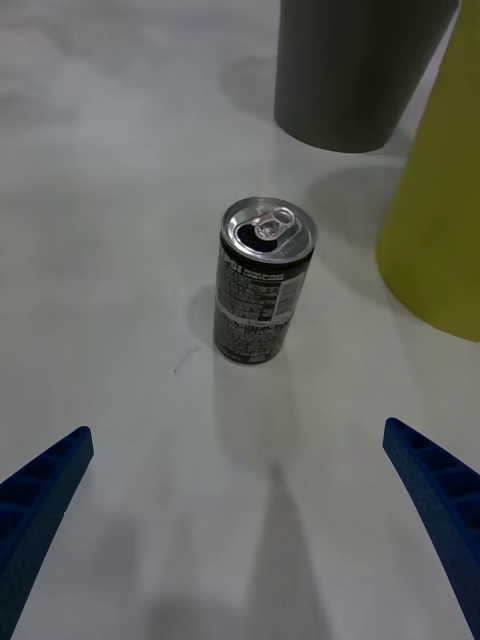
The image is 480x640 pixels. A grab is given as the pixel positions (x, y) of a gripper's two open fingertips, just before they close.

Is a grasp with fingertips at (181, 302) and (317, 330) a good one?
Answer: No

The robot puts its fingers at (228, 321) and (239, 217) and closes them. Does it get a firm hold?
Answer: Yes

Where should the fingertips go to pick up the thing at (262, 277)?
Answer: [[199, 252], [322, 280]]

